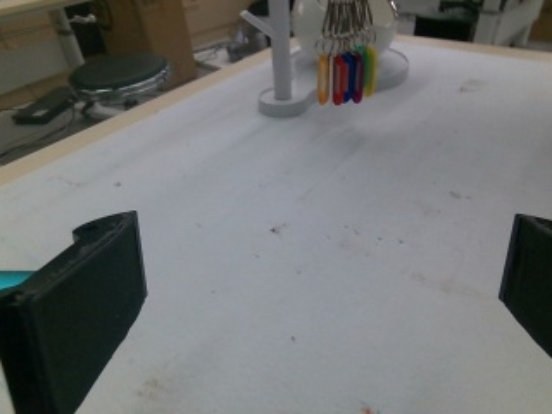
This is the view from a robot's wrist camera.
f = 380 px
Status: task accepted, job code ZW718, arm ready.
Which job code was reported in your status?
The reported job code is ZW718.
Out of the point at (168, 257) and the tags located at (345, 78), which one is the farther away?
the tags located at (345, 78)
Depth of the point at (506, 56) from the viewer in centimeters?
55.6 centimetres
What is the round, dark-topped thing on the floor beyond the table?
It looks like a stool with a padded seat.
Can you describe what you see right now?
Between my two black gripper fingers is a mostly empty, slightly marked white tabletop, with colourful key tags hanging near a grey stand at the back and a stool on the floor beyond.
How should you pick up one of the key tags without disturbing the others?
Grip one tag gently and lift slowly.
